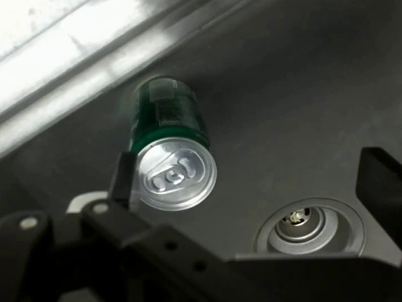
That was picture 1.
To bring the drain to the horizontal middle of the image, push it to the left.
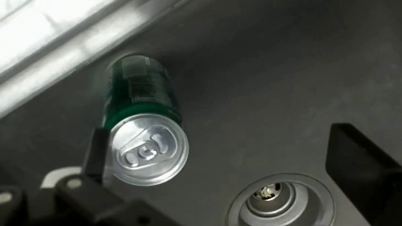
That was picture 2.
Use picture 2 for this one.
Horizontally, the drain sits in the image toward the right.
